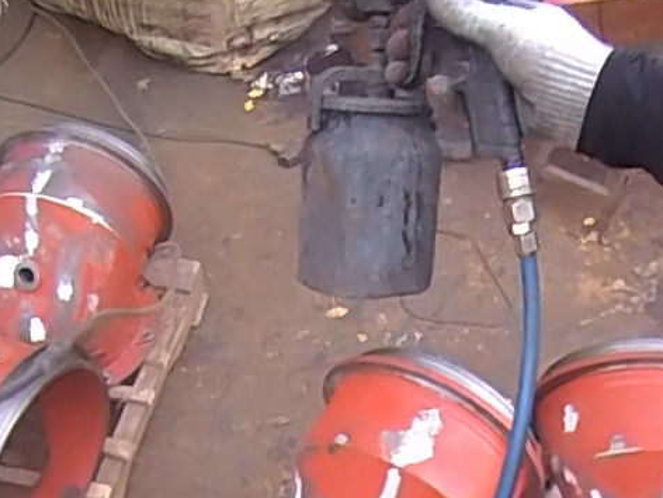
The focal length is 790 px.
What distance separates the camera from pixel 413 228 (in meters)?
0.567

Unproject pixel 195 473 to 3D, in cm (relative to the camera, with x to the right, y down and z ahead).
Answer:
(-25.4, 41.6, 146.7)

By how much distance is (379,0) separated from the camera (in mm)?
562

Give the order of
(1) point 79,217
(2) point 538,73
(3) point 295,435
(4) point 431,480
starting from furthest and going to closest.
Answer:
(3) point 295,435, (1) point 79,217, (4) point 431,480, (2) point 538,73

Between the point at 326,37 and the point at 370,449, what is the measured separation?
1286 millimetres

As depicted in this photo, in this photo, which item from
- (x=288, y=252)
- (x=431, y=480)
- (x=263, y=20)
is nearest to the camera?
(x=431, y=480)

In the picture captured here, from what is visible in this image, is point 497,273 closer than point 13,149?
No

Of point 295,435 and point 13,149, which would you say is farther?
point 295,435

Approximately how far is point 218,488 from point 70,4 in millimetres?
1392

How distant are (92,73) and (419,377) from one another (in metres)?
1.485

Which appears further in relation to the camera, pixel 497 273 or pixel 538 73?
pixel 497 273

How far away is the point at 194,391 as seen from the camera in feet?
5.148

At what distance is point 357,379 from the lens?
113.5cm

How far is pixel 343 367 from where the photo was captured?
115.4 centimetres

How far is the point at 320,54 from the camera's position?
2.104 metres

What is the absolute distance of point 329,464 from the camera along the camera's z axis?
110.4 cm

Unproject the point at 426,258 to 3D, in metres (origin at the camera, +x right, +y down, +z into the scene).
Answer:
(0.069, 0.007, 0.594)

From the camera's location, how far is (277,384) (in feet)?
5.327

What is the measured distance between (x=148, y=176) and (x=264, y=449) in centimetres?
57.1

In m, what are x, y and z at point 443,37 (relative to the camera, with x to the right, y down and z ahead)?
(0.075, -0.145, 0.544)

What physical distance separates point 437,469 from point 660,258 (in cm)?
103.2

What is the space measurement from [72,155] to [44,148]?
6.0 cm

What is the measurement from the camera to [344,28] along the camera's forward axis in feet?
6.684
